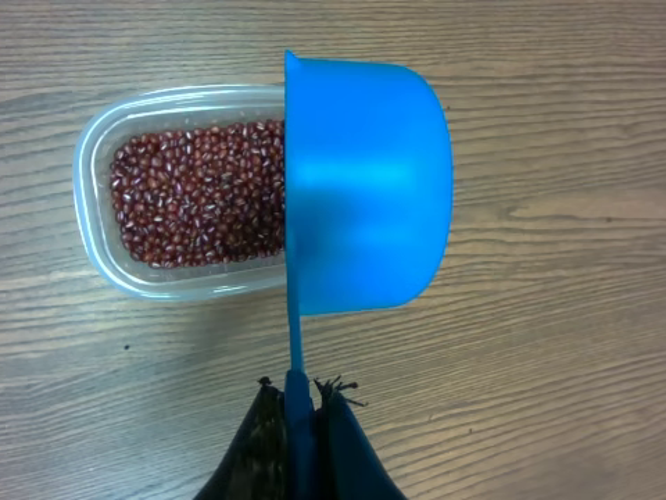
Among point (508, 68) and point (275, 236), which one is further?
point (508, 68)

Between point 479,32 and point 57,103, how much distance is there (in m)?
0.337

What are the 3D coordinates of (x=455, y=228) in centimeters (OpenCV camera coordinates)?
(10.5, -1.9, 39.1)

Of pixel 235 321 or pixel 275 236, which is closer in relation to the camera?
pixel 275 236

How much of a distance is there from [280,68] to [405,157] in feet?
0.868

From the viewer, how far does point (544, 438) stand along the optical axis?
0.433m

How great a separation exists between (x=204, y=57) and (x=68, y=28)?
0.296 ft

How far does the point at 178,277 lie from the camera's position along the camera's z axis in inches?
10.47

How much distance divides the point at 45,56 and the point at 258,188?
0.547 feet

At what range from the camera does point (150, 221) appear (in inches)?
11.15

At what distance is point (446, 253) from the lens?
0.390 m

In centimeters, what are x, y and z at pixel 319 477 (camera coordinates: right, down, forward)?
(-0.2, 3.6, 7.2)

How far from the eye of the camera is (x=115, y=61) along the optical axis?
302mm

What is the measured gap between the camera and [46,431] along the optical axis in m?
0.302

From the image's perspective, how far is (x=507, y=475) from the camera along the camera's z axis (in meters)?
0.423

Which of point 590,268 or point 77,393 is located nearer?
point 77,393

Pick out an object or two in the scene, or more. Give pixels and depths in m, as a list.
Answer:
- scoop (366, 181): 0.105 m

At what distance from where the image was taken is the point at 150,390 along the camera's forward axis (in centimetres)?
32.2
